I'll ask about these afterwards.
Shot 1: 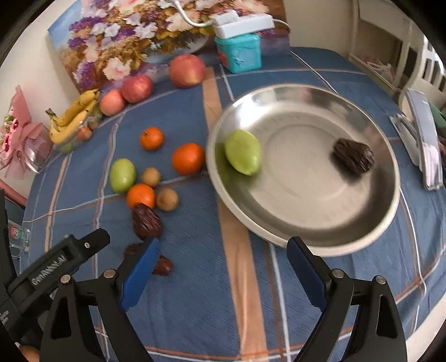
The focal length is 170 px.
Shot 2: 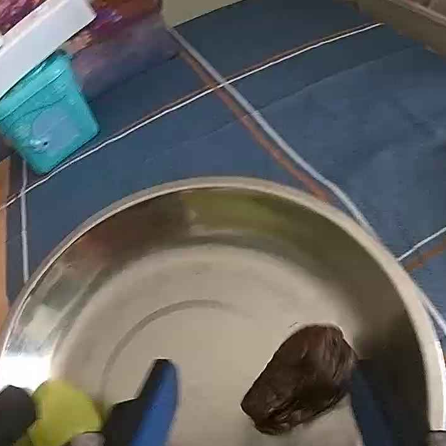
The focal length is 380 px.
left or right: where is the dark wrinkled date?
right
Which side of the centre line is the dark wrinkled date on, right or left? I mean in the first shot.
left
